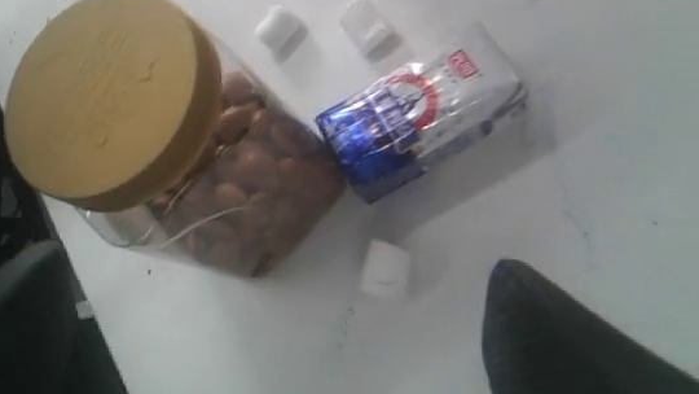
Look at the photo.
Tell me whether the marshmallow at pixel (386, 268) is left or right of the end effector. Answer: Right, I think.
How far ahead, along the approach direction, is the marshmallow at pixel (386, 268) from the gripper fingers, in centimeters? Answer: The marshmallow at pixel (386, 268): 18.2 centimeters.
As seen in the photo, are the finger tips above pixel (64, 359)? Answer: Yes.
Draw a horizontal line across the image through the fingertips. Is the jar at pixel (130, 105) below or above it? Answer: The jar at pixel (130, 105) appears above the fingertips in the image.
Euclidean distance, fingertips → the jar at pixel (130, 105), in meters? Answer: Estimated at 0.144 meters.
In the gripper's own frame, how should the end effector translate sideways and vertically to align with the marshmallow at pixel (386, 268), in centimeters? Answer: Move the gripper 5.6 centimeters right and 11.1 centimeters down.
